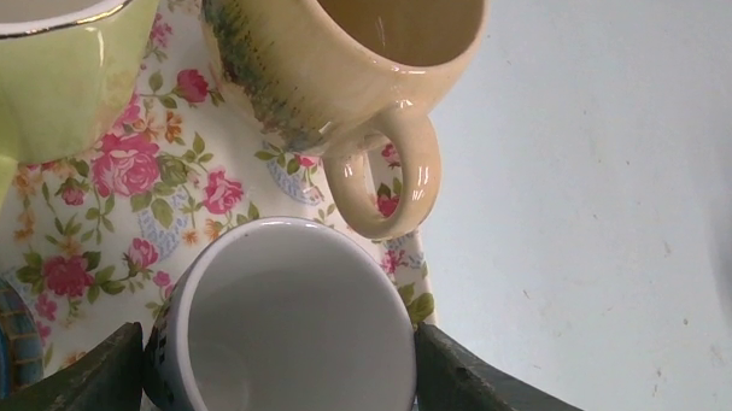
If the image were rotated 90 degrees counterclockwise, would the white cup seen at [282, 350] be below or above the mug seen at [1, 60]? above
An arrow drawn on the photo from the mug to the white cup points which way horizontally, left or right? right
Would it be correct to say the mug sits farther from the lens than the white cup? no
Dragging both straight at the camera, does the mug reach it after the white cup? no
